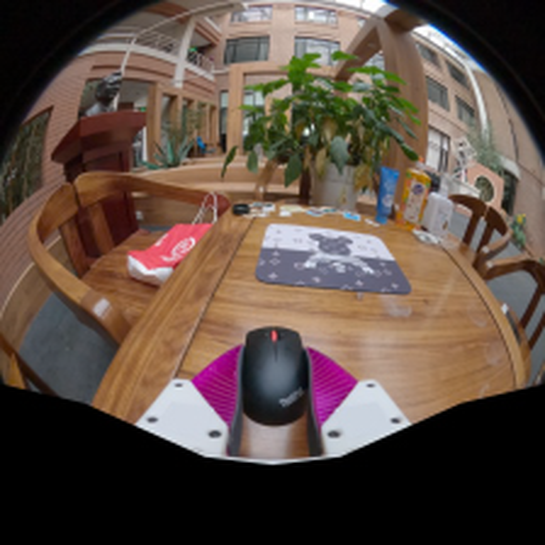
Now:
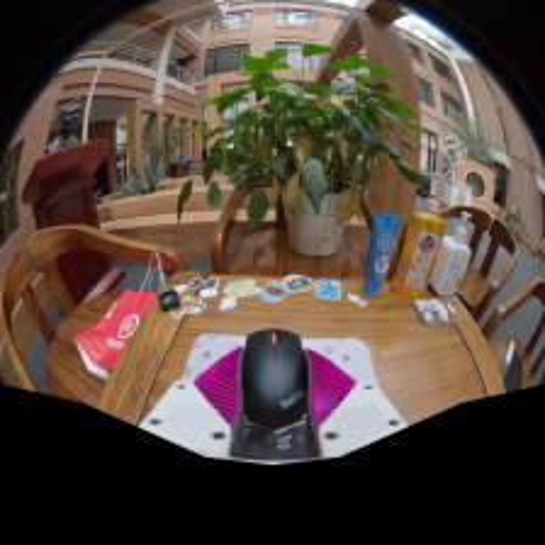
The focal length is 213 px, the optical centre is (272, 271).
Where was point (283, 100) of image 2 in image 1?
[316, 93]
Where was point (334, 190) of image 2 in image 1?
[352, 164]
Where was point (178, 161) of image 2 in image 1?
[195, 144]
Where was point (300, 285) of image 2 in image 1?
[332, 211]
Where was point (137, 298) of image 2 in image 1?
[190, 227]
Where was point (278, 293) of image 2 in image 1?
[318, 213]
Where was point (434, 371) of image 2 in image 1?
[430, 262]
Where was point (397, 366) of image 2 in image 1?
[403, 253]
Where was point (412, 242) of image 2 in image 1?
[407, 188]
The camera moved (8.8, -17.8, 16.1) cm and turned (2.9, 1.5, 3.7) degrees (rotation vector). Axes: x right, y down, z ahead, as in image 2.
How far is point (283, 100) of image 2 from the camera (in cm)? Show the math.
Match in image 1: (316, 93)
Lens distortion: too large to triangulate
Estimated depth ~ 53.5 cm
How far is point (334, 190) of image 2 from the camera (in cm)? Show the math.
Match in image 1: (352, 164)
Lens distortion: too large to triangulate
Estimated depth ~ 73.4 cm
